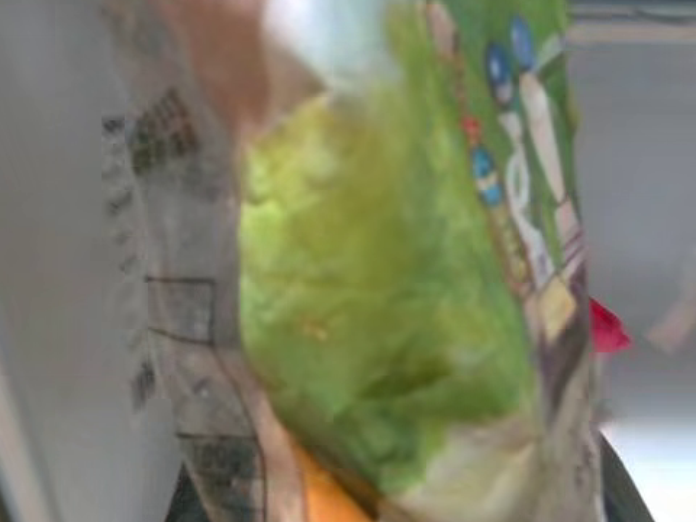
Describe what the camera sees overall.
A crumpled plastic package with green printing and a clear or greyish side fills the middle of the view, very close to the camera. Behind it are plain grey and white surfaces, with a small bit of red showing at the right and orange near the bottom.

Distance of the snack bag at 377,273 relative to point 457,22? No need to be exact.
Approx. 3 centimetres.

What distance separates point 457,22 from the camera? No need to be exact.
Approx. 6 centimetres.

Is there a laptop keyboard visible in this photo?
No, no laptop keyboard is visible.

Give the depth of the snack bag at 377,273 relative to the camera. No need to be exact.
Approx. 5 centimetres.

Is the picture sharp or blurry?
The picture is blurry, with fine details and print smeared.

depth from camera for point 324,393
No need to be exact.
Approx. 5 centimetres.

